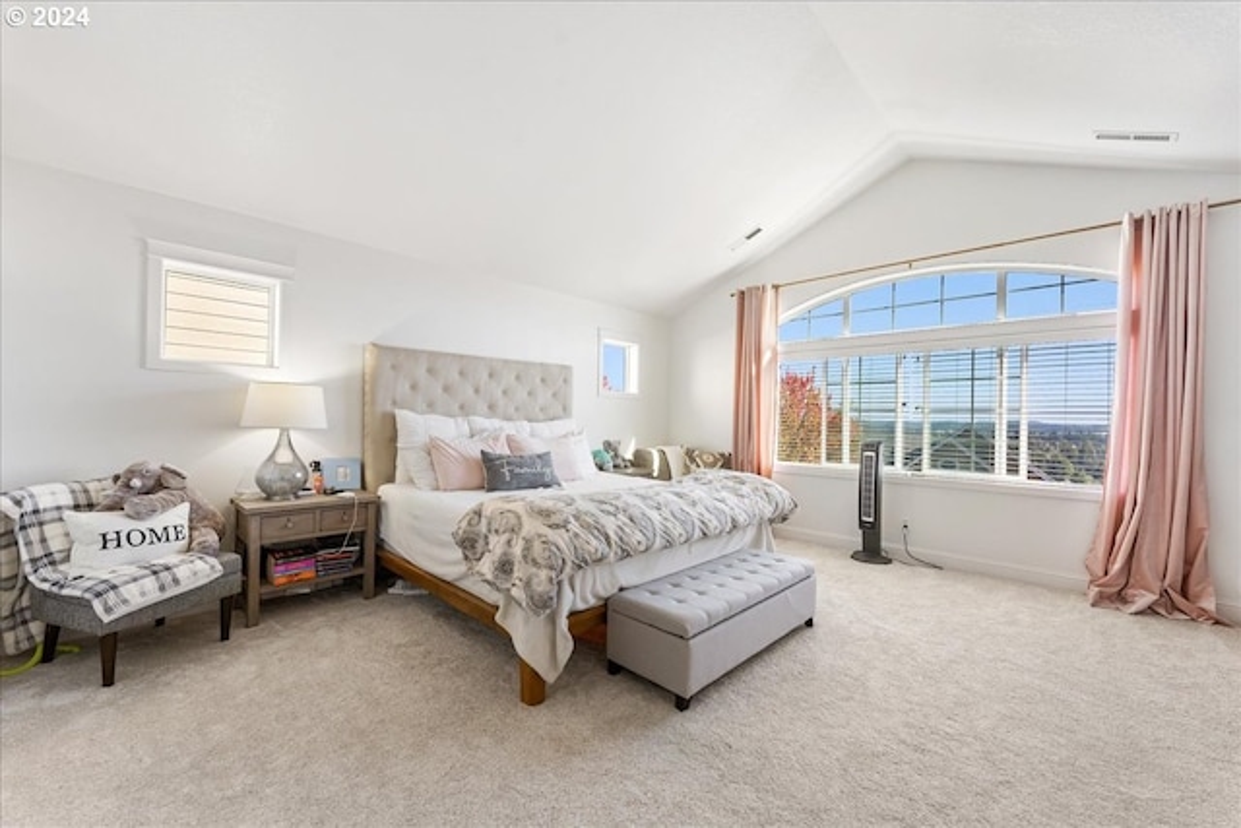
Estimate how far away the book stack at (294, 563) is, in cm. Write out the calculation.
Edge pixels: (266, 566), (316, 566)
Real span ≈ 29.7 cm
Apparent span = 316 - 266 = 50 px
Focal length ≈ 510 px
Distance = focal length × real span / apparent span = 510 × 29.7 / 50 = 302.9 cm
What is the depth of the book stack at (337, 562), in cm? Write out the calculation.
Edge pixels: (314, 558), (361, 552)
Real span ≈ 29.2 cm
Apparent span = √((361 - 314)² + (558 - 552)²) = 47 px
Distance = focal length × real span / apparent span = 510 × 29.2 / 47 = 316.9 cm
